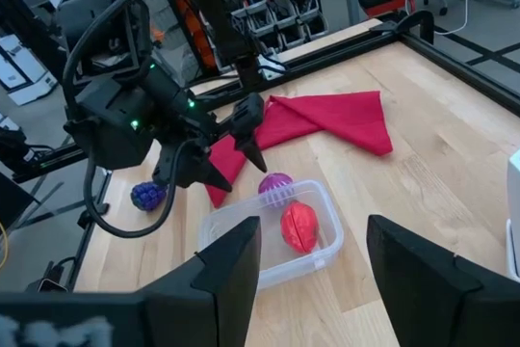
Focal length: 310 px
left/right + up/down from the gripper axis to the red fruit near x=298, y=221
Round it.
1 cm right, 13 cm down
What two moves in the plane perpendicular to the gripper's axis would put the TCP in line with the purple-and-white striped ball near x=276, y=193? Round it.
2 cm left, 12 cm down
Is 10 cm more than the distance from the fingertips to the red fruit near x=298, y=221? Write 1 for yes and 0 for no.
0
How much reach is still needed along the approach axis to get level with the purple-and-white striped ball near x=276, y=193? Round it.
about 29 cm
